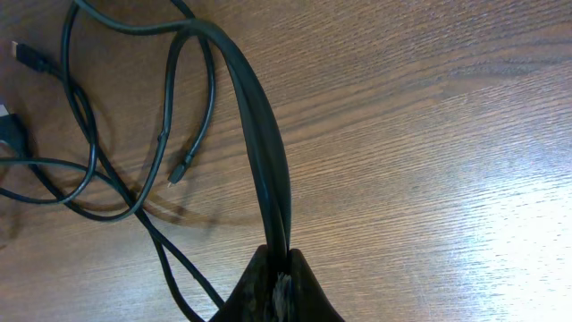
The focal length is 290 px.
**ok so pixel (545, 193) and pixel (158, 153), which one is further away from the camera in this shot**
pixel (158, 153)

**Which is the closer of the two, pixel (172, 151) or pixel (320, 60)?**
pixel (320, 60)

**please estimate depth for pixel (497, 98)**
176 mm

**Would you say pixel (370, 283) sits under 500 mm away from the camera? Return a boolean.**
true

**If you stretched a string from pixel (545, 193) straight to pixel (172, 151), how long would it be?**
269 mm

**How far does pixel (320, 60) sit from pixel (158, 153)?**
149 mm

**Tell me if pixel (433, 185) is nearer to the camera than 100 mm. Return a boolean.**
false

